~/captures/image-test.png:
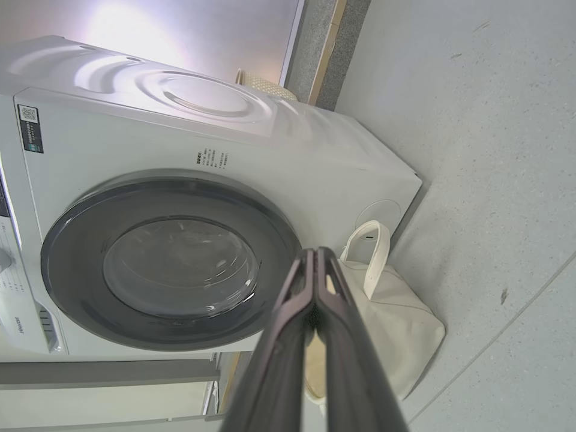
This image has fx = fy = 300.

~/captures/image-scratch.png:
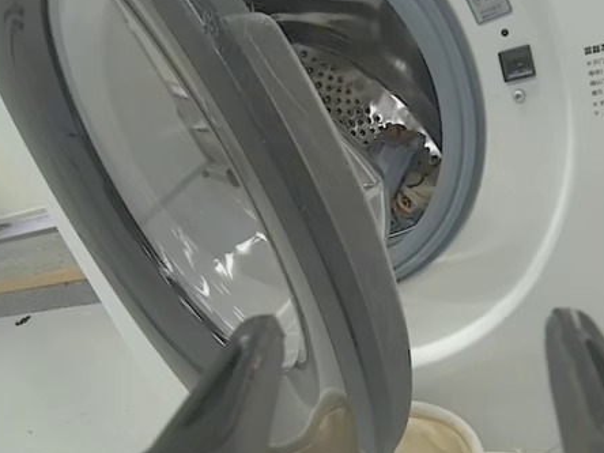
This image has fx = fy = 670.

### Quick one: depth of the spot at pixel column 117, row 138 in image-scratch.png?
0.652 m.

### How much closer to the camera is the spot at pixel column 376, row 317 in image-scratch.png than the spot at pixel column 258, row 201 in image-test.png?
0.228 m.

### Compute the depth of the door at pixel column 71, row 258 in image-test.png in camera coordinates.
0.543 m.

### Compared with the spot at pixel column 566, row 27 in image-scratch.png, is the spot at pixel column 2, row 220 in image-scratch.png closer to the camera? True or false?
False.

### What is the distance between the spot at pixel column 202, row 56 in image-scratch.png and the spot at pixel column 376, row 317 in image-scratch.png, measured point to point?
0.131 m.

